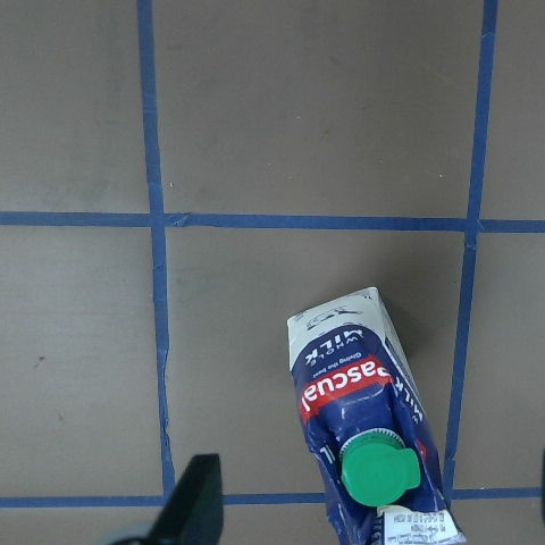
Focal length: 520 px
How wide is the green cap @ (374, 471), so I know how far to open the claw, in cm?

The green cap @ (374, 471): about 3.4 centimetres.

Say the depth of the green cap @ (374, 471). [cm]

Looks like 23.5 centimetres.

